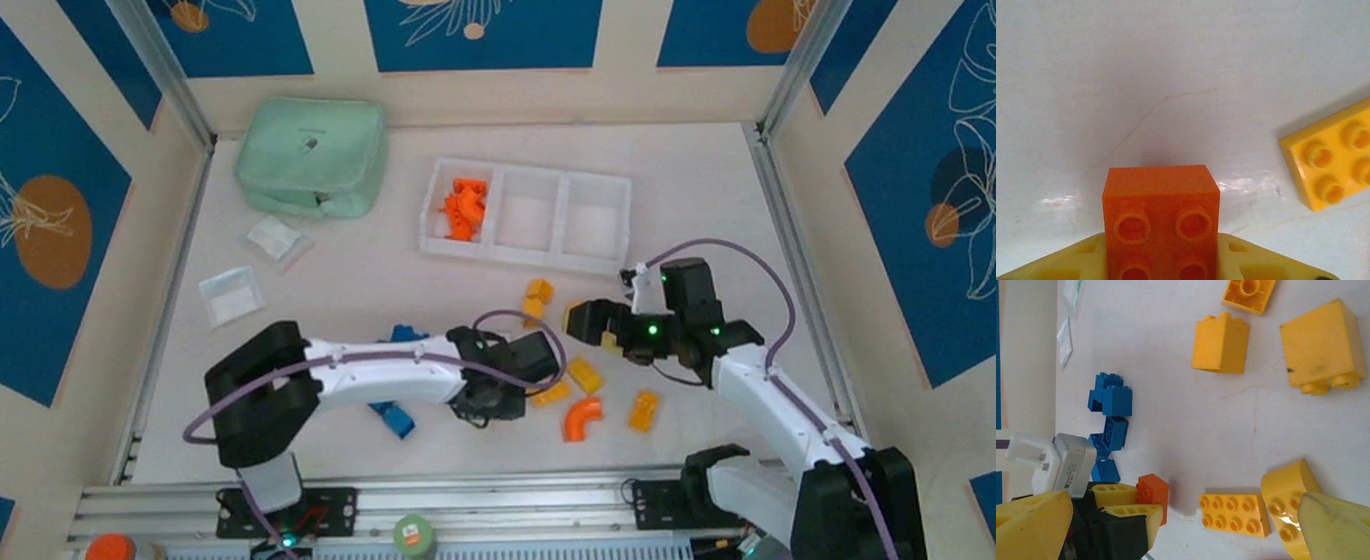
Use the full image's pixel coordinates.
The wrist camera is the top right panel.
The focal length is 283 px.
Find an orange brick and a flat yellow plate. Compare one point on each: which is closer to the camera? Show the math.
Orange brick: at (1161, 218), depth ≈ 7.6 cm
Flat yellow plate: at (1341, 153), depth ≈ 10.7 cm
Compare the depths: 7.6 < 10.7
Closer to the camera: orange brick
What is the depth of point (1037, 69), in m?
0.100
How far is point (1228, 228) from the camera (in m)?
0.122
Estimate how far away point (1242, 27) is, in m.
0.102
